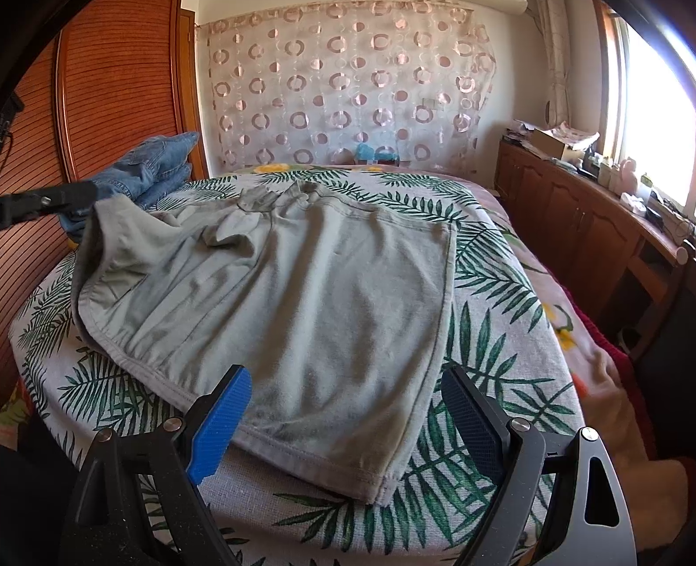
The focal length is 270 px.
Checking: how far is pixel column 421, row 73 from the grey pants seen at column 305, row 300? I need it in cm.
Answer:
Best guess: 232.8 centimetres.
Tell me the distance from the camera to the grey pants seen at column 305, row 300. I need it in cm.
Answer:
17.2 centimetres from the camera.
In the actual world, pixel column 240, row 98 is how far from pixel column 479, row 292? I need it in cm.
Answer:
They're about 257.5 centimetres apart.
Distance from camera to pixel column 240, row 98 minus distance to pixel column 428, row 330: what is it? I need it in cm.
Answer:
My estimate is 173.2 centimetres.
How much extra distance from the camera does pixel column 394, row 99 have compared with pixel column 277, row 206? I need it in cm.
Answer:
Looks like 154.3 centimetres.
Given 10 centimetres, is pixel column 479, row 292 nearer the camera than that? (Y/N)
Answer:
N.
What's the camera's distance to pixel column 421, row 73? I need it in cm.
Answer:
Somewhere near 166.2 centimetres.
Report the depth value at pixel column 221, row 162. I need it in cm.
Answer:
Depth: 226.4 centimetres.
